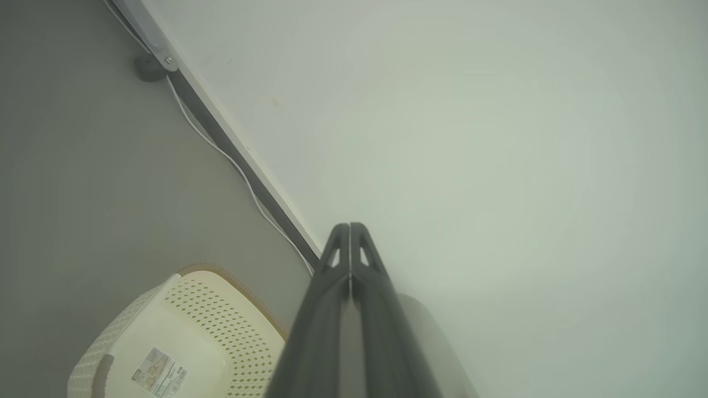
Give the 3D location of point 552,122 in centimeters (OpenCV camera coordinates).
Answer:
(43.4, -19.4, 58.5)

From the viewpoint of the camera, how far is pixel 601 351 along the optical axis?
0.95 meters

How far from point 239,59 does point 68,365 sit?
2.089 ft

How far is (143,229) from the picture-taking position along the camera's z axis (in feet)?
1.63

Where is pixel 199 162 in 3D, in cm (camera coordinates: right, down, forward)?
(-38.7, -11.8, 66.2)

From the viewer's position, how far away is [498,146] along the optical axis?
0.63 meters

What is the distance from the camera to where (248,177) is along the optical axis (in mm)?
778

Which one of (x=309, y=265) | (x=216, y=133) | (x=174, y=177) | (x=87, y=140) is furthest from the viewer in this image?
(x=309, y=265)

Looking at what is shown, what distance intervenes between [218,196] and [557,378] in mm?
1493

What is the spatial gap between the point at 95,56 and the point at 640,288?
151.2cm

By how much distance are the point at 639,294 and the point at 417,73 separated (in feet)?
3.10

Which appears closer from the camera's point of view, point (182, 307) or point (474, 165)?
point (182, 307)

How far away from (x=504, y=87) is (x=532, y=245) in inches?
18.02

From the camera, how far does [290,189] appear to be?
0.80 m

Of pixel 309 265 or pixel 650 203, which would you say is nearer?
pixel 650 203

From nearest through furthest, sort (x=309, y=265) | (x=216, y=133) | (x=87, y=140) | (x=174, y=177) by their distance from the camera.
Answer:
1. (x=87, y=140)
2. (x=174, y=177)
3. (x=216, y=133)
4. (x=309, y=265)

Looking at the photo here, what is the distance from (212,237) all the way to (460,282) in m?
0.76

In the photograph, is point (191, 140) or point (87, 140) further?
point (191, 140)

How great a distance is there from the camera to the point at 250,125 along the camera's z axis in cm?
70.1

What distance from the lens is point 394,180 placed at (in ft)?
2.39

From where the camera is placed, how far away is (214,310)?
0.49 meters

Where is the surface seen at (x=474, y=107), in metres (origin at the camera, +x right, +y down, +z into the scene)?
(0.264, -0.228, 0.595)

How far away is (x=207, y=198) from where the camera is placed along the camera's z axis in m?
0.65
